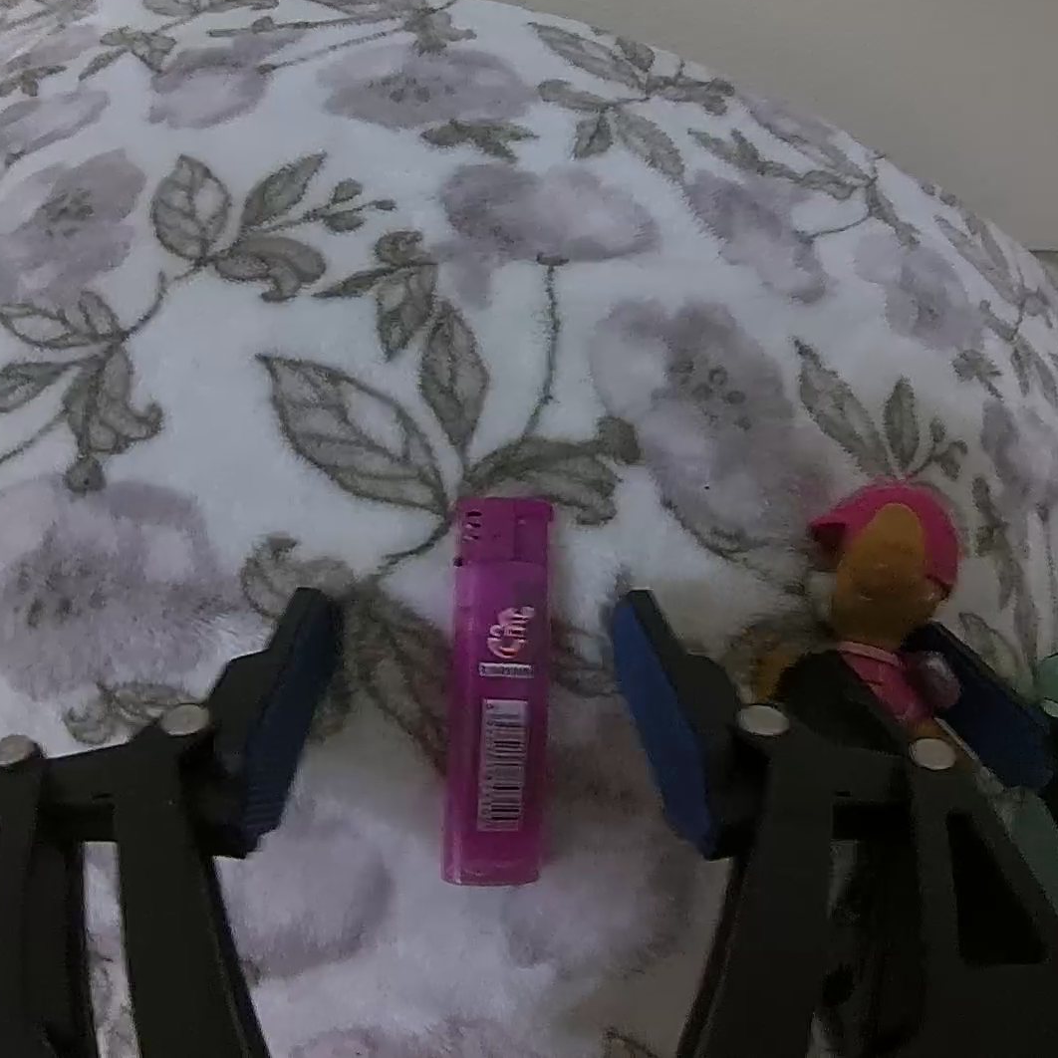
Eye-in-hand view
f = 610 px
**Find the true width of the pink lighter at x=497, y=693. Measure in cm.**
1.9 cm

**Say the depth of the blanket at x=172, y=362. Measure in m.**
0.143 m

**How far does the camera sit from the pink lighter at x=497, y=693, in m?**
0.110 m

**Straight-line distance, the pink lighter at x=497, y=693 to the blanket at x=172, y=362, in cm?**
11.1 cm

